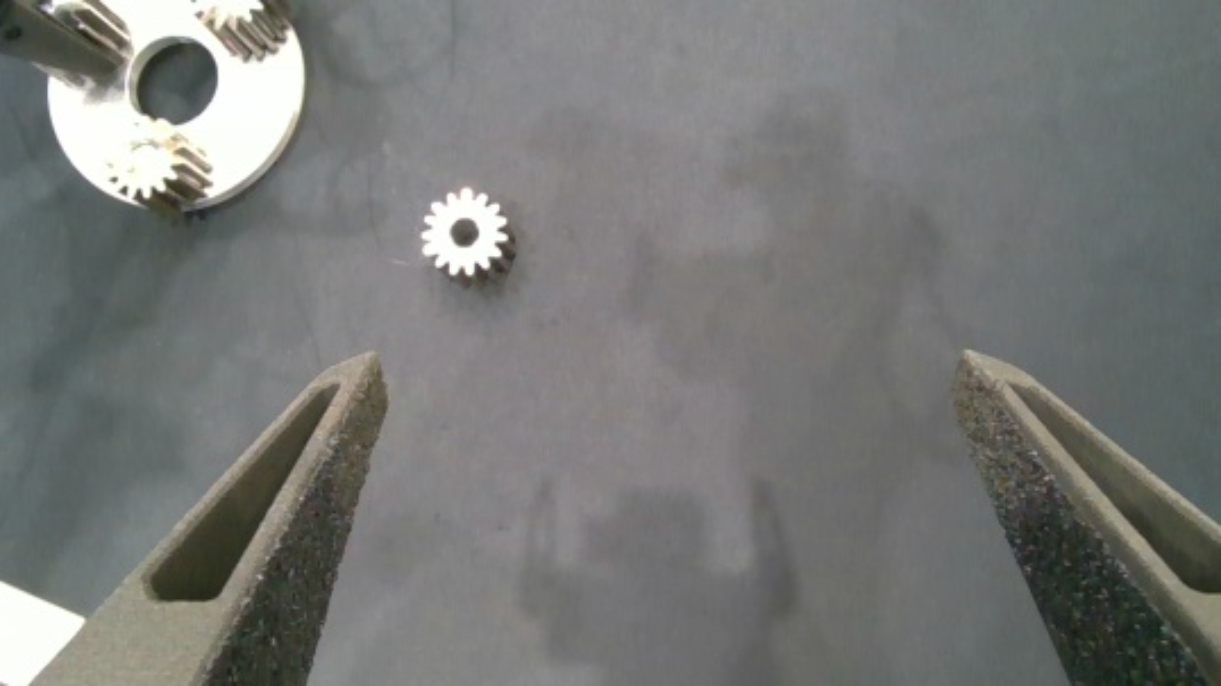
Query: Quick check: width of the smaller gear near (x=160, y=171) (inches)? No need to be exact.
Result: Around 2 in
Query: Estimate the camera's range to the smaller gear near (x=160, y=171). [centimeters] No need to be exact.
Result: Around 37 cm
